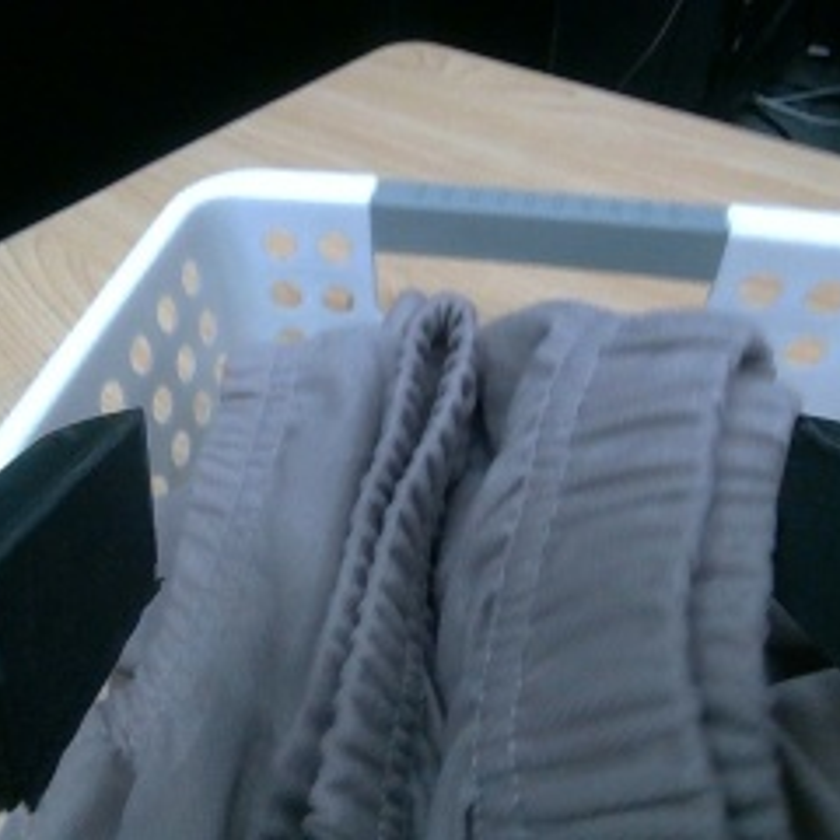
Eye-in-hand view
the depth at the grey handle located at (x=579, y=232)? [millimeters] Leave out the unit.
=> 170
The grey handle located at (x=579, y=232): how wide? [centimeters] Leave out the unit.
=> 1.6
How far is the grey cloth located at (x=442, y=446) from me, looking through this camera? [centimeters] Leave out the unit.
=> 10.3
